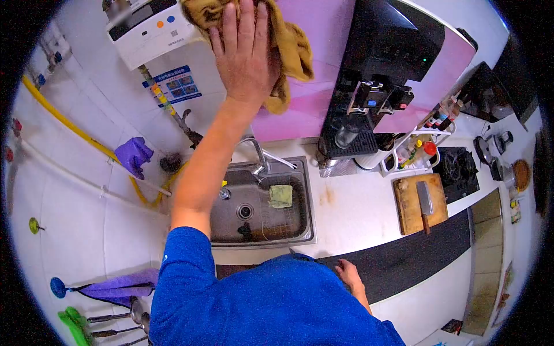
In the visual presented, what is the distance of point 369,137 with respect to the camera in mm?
467

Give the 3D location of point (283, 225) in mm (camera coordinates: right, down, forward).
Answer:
(41, 281, 915)

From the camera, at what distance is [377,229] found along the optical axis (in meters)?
0.77

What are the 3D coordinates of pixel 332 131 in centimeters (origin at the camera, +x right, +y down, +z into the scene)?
(15.7, -11.5, 46.5)

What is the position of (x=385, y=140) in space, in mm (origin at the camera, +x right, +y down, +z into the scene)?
(469, -140, 650)

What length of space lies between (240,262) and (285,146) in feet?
2.08

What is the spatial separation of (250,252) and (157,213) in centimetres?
50.1

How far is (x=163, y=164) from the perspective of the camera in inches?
32.99

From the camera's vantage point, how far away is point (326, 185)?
0.87 metres

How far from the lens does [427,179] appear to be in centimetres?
84.3

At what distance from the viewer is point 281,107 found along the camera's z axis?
1.084ft

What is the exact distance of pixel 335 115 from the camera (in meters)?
0.44

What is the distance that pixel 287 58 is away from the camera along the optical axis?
0.19 m

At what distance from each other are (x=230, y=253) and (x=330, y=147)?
27.75 inches

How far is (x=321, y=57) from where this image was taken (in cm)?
24.1
